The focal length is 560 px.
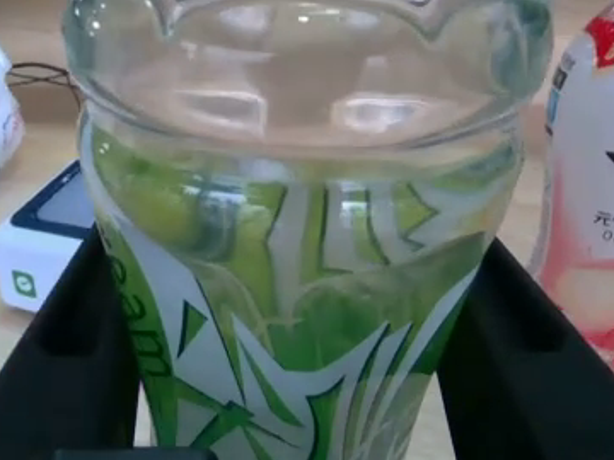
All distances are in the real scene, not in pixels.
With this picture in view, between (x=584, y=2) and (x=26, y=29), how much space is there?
705 mm

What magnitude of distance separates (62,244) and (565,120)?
0.875 feet

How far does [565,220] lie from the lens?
0.234 meters

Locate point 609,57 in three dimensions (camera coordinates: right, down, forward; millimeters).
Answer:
(101, -58, 199)

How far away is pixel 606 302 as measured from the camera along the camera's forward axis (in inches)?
9.39

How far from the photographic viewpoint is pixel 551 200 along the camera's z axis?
0.786ft

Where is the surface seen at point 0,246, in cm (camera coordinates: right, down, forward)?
(-19.2, 1.0, 33.3)

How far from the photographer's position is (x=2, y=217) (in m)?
0.472

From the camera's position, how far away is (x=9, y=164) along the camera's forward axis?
0.573m

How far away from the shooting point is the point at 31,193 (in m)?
0.508

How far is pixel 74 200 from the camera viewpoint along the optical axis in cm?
36.0

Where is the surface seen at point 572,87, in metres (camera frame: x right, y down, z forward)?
(0.094, -0.051, 0.211)

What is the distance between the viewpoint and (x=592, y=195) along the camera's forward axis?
218 millimetres

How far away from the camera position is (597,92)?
20.4 cm
